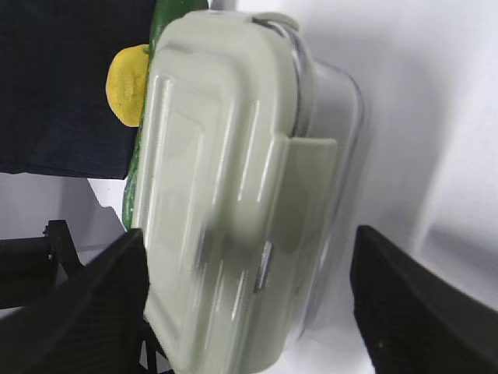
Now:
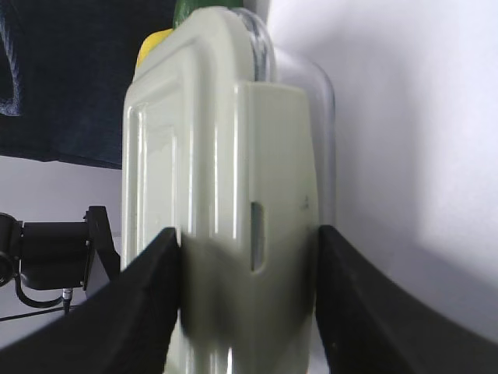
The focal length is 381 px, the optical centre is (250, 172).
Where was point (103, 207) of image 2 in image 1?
[64, 221]
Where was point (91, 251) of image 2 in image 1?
[54, 264]
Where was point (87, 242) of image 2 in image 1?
[50, 256]
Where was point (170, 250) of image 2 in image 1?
on the gripper
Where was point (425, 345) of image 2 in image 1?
on the gripper
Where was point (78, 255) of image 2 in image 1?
[41, 270]
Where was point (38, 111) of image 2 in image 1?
[9, 124]
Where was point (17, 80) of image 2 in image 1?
out of view
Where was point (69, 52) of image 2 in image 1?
[41, 67]
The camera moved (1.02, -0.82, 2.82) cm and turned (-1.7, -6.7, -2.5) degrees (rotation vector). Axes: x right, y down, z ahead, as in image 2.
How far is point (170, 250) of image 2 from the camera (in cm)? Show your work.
In image 1: it moves with the camera, so can't triangulate
Depth by eye ≈ 10.3 cm
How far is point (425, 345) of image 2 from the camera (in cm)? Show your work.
In image 1: it moves with the camera, so can't triangulate
Depth by eye ≈ 6.3 cm
